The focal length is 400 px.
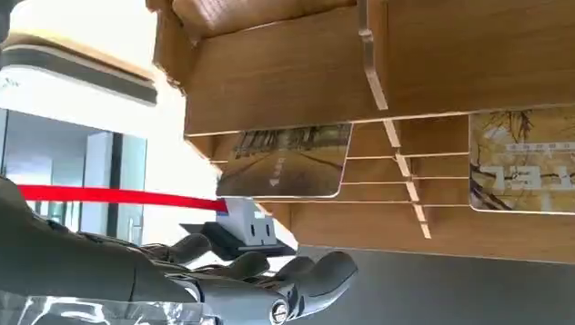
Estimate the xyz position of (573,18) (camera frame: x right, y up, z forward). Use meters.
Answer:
(0.093, 0.047, 0.135)

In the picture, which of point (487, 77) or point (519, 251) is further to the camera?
point (519, 251)

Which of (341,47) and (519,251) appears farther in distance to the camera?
(519,251)

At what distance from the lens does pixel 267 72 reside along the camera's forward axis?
0.18 metres

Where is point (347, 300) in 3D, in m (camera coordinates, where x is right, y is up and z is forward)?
(0.055, -0.130, 0.372)

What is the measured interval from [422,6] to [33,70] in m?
0.26

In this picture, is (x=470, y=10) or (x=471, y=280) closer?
(x=470, y=10)

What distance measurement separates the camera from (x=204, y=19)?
19.1 cm

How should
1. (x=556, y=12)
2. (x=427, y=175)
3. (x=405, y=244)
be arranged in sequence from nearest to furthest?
(x=556, y=12), (x=427, y=175), (x=405, y=244)

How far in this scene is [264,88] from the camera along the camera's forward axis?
7.23 inches

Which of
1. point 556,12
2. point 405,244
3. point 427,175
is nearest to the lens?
point 556,12

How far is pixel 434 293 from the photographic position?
34.1 cm

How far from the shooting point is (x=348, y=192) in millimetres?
241

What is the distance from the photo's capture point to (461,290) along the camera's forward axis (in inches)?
13.10

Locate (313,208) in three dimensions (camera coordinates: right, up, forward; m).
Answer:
(0.019, -0.035, 0.307)

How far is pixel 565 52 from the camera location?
0.438 ft

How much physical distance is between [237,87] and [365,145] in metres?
0.07

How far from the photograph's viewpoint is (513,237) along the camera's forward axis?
24.5 centimetres

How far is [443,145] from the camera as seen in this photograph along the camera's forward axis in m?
0.17

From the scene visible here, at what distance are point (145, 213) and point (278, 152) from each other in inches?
106.96

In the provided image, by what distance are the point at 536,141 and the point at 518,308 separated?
232 mm

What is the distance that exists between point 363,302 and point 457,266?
0.286 feet

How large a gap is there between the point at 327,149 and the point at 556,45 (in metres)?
0.08
